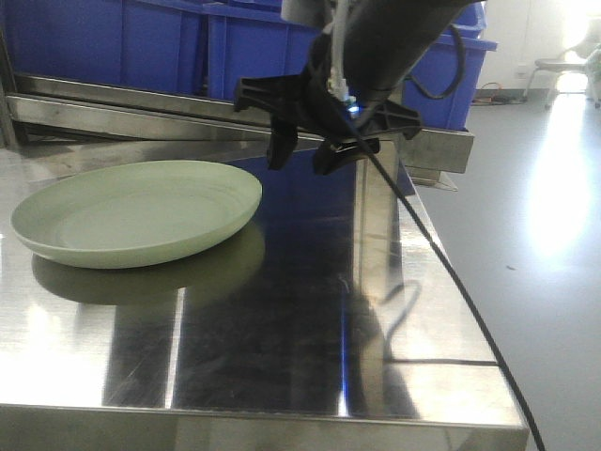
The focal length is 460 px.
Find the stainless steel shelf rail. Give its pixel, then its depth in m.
(76, 106), 0.766 m
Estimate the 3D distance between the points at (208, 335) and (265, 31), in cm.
60.9
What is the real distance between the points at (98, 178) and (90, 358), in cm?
28.7
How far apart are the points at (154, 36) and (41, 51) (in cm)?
20.4
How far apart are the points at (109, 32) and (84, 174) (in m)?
0.44
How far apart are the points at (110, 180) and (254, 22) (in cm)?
38.8
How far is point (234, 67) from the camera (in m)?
0.79
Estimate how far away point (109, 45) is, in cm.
82.7
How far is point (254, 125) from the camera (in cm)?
78.7
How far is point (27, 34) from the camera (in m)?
0.81
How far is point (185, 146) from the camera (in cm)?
76.4
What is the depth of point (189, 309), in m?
0.37
